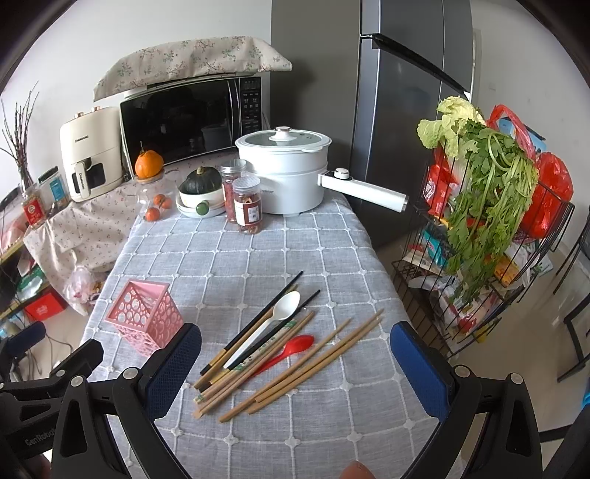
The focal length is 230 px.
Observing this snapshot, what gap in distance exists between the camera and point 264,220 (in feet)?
1.729

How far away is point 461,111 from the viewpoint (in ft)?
0.734

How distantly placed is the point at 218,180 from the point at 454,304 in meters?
0.611

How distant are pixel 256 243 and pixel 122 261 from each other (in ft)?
1.064

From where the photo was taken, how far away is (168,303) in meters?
0.255

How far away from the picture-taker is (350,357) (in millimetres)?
284

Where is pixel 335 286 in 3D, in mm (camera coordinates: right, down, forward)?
(67, 47, 385)

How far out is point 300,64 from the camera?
1.969ft

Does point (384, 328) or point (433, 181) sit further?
point (433, 181)

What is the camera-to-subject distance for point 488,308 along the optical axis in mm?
312

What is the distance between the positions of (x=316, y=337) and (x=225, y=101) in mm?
673

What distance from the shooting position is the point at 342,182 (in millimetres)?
474

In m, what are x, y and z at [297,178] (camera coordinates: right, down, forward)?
(0.002, -0.175, 0.471)

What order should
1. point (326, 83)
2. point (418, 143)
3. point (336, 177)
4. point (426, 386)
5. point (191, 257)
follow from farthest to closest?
point (418, 143), point (326, 83), point (336, 177), point (191, 257), point (426, 386)

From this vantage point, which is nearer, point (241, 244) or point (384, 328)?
point (384, 328)

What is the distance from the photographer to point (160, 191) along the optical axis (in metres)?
0.515

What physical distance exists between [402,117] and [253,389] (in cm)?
77.2
